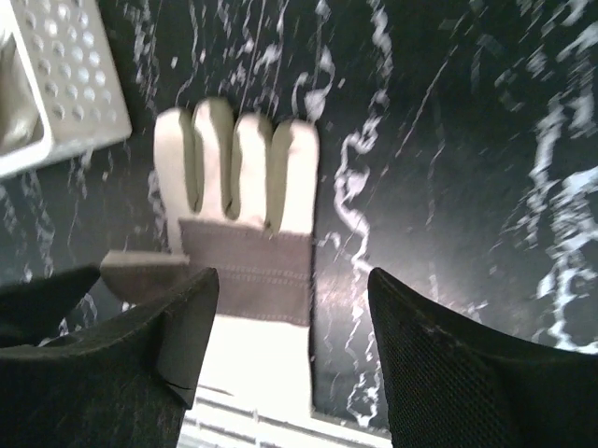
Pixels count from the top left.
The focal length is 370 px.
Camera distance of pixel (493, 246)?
9.3 in.

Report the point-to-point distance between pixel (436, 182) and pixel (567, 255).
3.5 in.

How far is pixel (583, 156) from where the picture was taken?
8.2 in.

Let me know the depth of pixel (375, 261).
10.5 in.

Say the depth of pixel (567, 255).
8.8 in.

